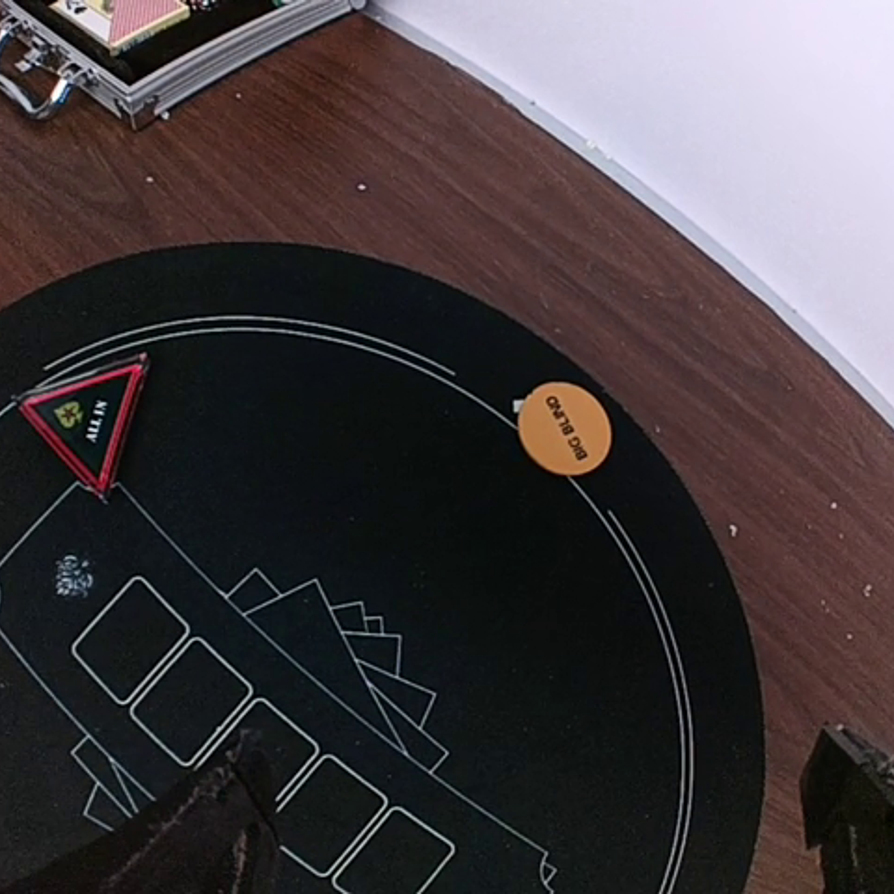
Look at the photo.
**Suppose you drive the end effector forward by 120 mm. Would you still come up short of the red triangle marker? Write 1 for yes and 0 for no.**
1

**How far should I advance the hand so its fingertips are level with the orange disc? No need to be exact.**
Approx. 223 mm.

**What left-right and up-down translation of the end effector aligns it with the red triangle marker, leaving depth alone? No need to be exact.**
203 mm to the left / 6 mm up.

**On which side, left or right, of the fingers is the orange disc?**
Right.

